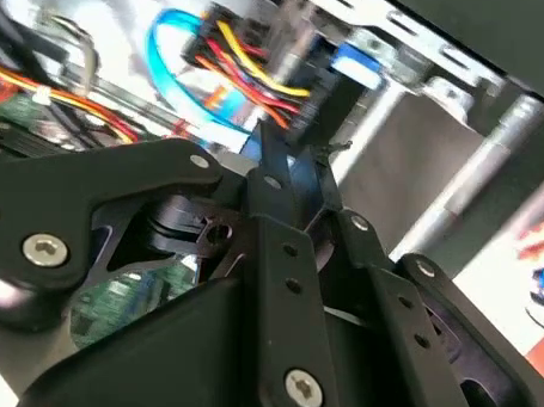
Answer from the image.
Q1. Determine the additional camera distance of point (111,28) over point (336,28). Reply in plain English.
A1. 5.4 inches farther.

Q2. Where along the depth axis is point (203,130), counting from the camera? Reply in plain English.
A2. Roughly 7.0 inches.

Q3. How far from the camera would you say point (291,316) is? Reply in plain English.
A3. 3.0 inches or so.

Q4. Please identify which of point (116,217) and point (536,38) is nearest the camera. Reply in plain English.
A4. That's point (116,217).

Q5. Distance from point (336,28) to point (203,130)? Reply in plain English.
A5. About 2.4 inches.

Q6. the depth at point (420,263)? Reply in plain English.
A6. Somewhere near 4.8 inches.

